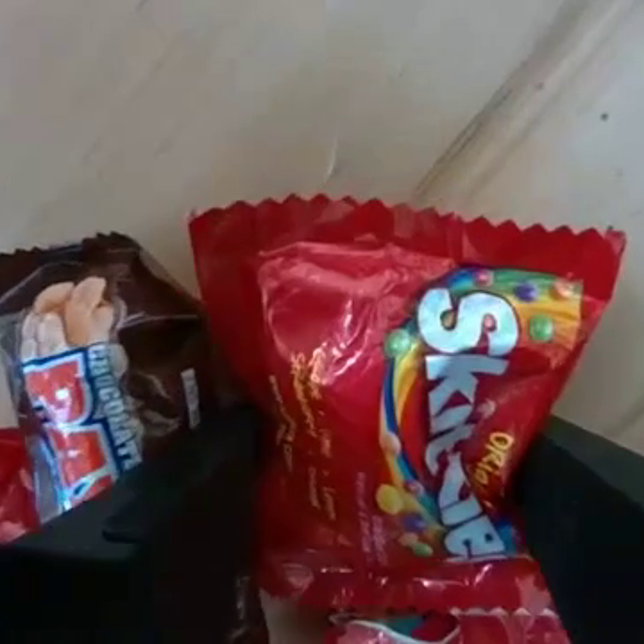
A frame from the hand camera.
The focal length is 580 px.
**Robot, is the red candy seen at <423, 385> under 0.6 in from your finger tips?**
no

